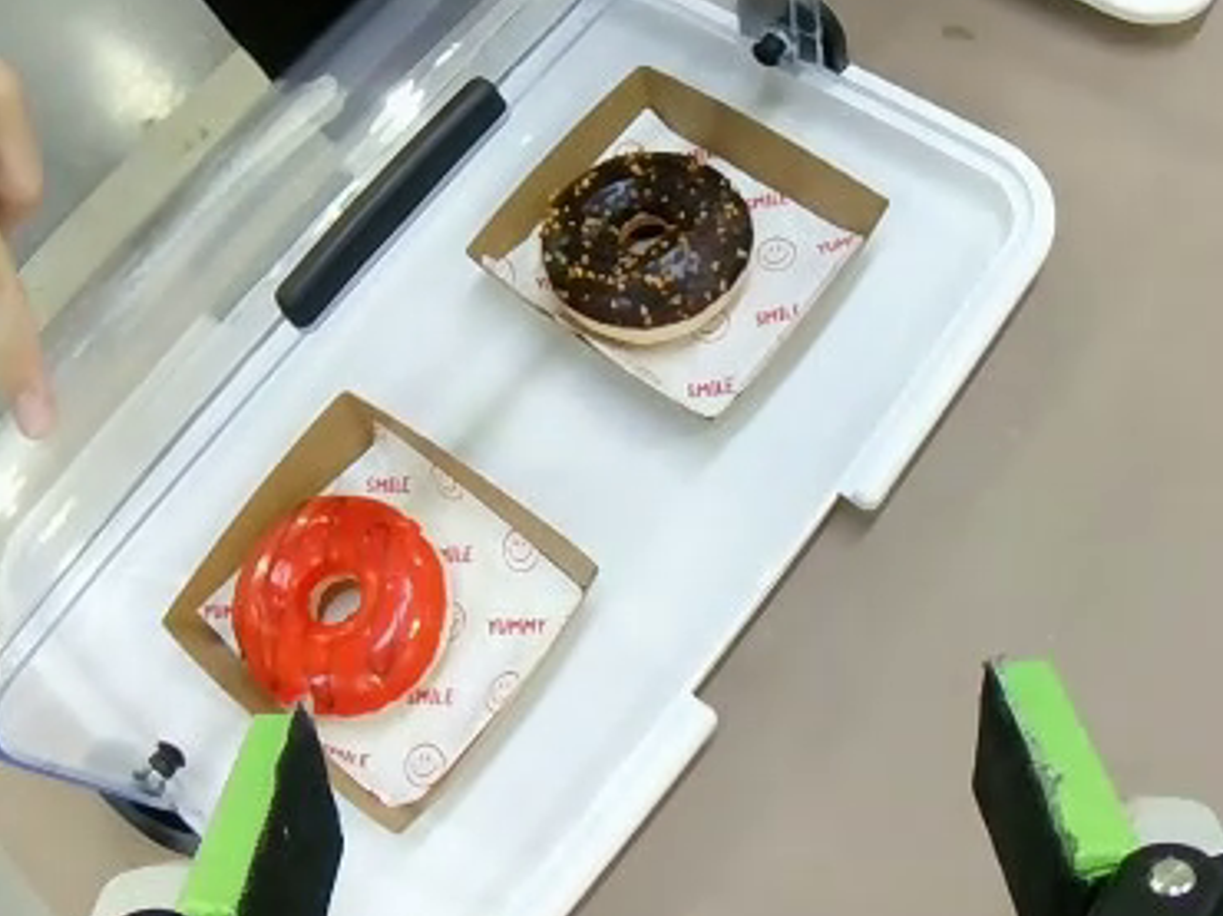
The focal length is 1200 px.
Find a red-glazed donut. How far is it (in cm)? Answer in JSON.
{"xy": [355, 663], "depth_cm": 44.9}
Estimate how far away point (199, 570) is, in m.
0.48
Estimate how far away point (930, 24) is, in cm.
58.7
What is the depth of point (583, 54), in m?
0.59
